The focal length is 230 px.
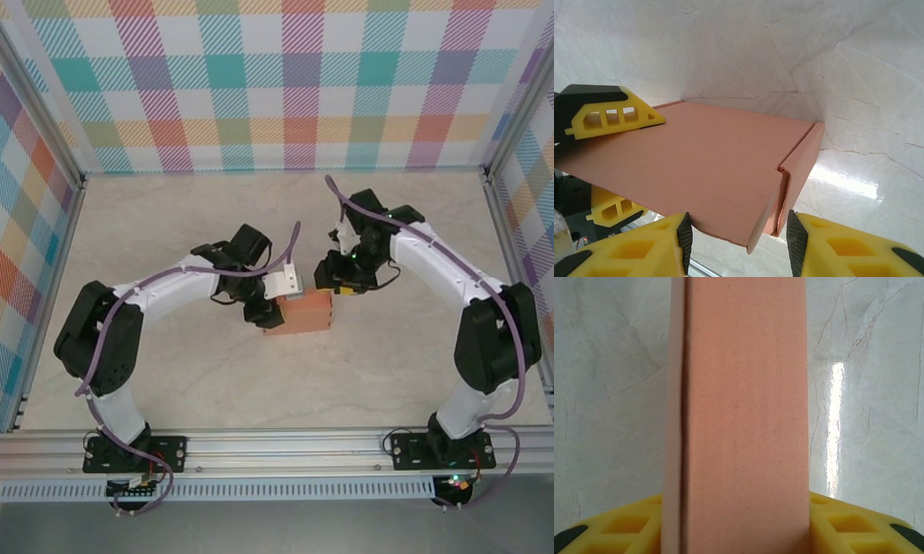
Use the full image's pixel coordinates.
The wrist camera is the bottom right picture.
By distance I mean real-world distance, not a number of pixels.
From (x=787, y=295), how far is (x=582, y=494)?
0.576 feet

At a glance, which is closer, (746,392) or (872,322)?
(746,392)

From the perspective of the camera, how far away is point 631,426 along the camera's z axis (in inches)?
6.37

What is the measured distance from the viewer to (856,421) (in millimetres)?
171

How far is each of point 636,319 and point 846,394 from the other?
170 mm

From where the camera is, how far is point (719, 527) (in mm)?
57

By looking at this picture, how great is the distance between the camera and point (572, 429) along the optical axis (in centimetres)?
16.0

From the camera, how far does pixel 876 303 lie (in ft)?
0.599

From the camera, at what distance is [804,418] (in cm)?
6.4

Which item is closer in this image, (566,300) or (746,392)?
(746,392)

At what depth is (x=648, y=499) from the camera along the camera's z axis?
0.261ft

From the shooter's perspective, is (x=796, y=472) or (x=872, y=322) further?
(x=872, y=322)

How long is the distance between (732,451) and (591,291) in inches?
7.39

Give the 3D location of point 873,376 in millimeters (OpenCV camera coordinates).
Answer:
(107, -31, 176)

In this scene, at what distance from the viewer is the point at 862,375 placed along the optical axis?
17.5 cm

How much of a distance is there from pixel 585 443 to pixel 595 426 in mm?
14

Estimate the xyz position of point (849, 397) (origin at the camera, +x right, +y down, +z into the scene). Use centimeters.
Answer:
(8.7, -1.4, 17.3)

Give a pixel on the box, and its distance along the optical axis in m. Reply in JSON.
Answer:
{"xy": [745, 421], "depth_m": 0.060}
